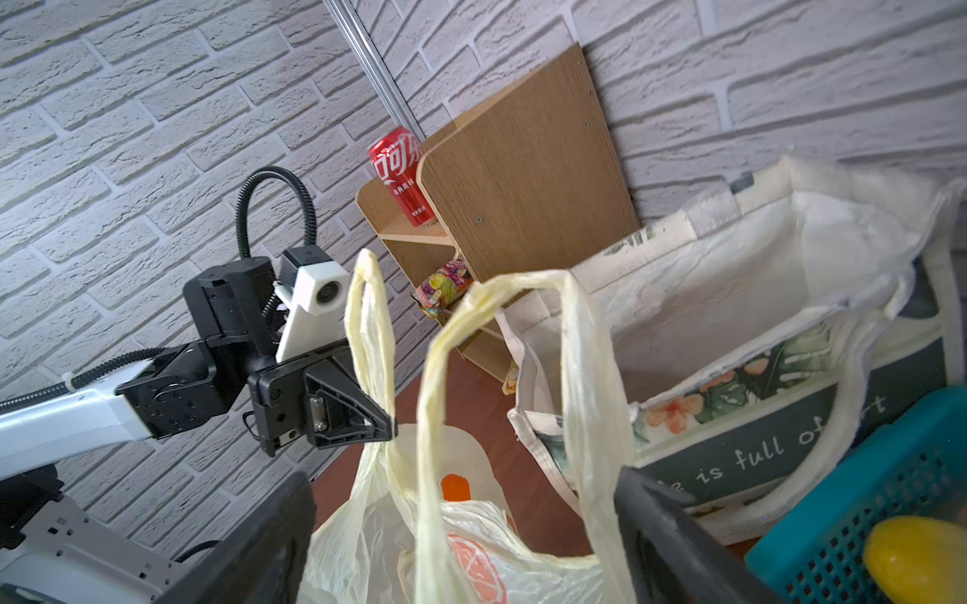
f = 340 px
> How far is the cream canvas tote at 733,292 in front of your fingers, counting only the gripper's forward direction in millimeters?
238
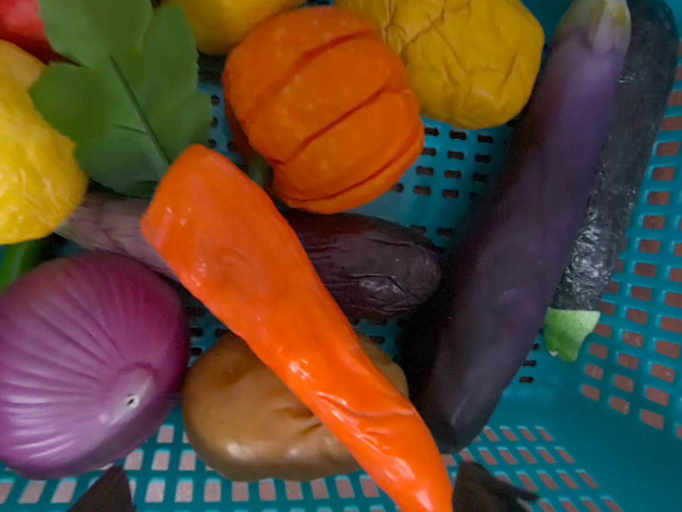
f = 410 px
> How far is the orange toy carrot at 270,305 in front of your fingers, counting only the gripper's forward direction in millimeters?
33
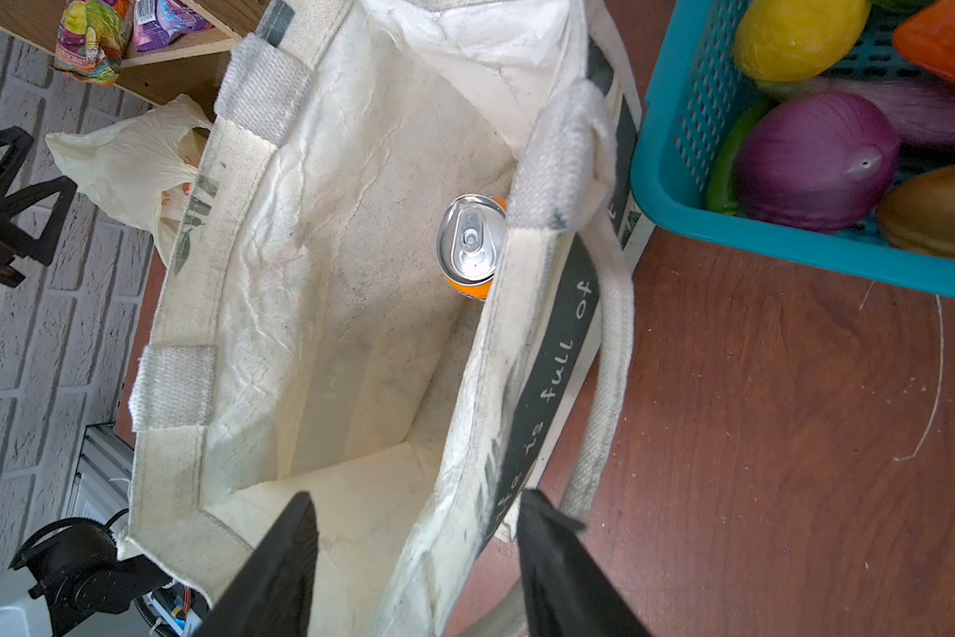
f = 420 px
> How far is the orange soda can at 473,247 in front of your fingers, counting only the gripper's forward direction in millimeters?
190
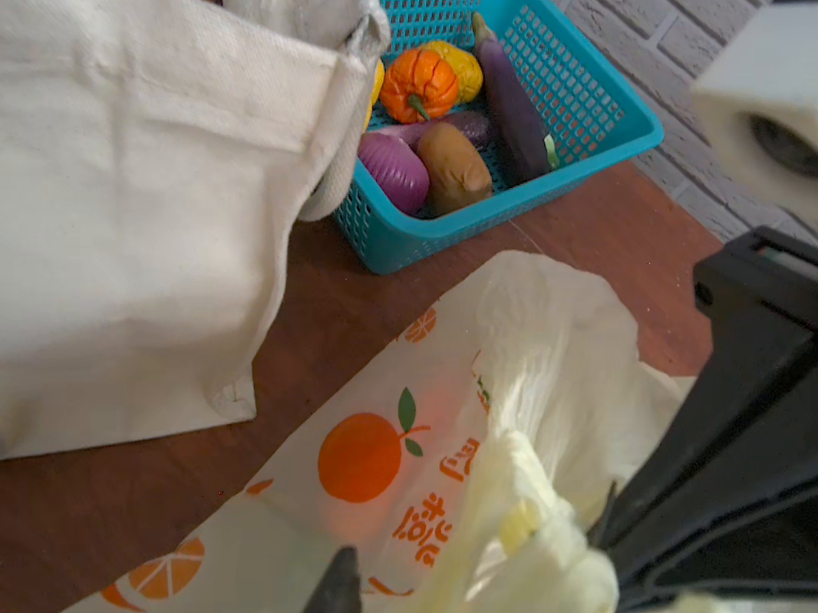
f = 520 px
> How far is the cream canvas tote at 82,151 in front of your fingers, counting only the gripper's forward direction in millimeters?
97
